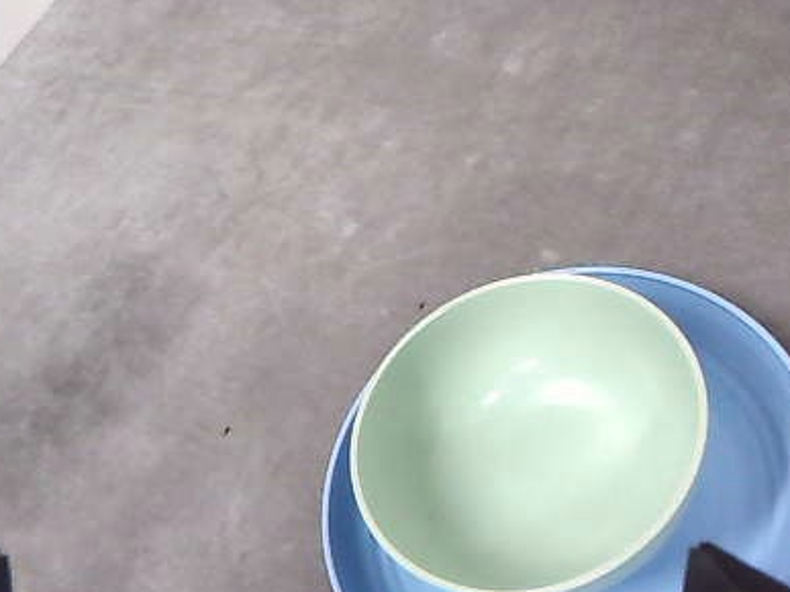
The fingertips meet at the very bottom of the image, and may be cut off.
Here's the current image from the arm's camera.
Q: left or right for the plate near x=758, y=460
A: right
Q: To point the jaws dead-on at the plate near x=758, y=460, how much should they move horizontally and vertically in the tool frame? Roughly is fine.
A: right by 156 mm, down by 92 mm
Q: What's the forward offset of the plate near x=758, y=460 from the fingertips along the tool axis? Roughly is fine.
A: 208 mm
